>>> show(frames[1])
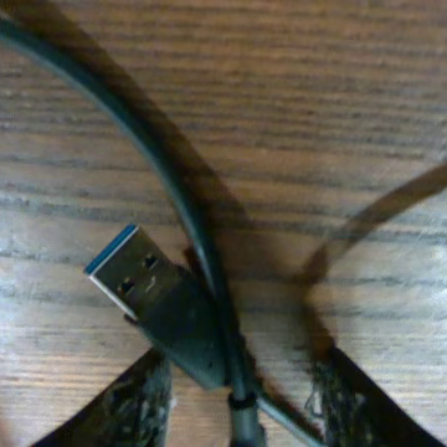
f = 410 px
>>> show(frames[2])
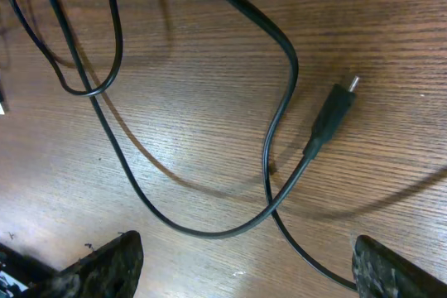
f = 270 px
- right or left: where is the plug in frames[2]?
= right
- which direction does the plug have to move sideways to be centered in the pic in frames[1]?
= right
